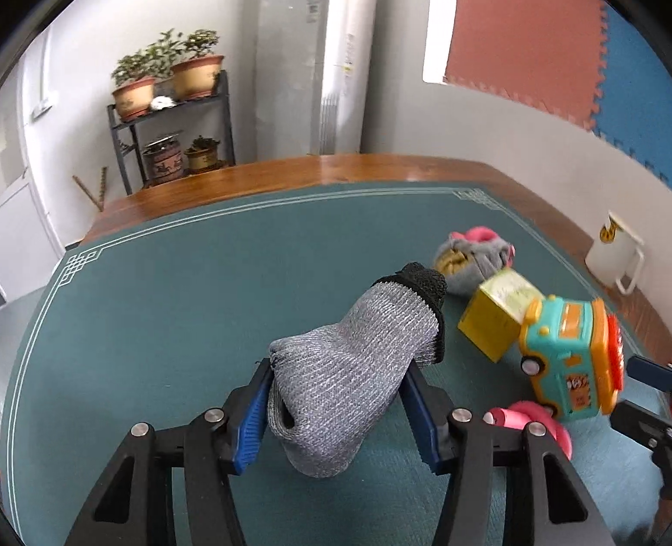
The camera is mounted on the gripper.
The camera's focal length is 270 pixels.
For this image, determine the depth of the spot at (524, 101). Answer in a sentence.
The spot at (524, 101) appears at a camera distance of 18.4 inches.
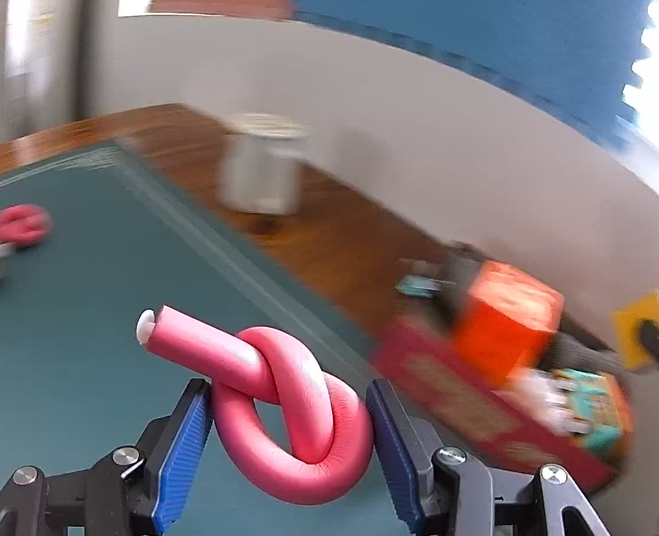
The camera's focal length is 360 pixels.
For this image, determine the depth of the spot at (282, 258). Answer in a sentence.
The spot at (282, 258) appears at a camera distance of 14.2 inches.
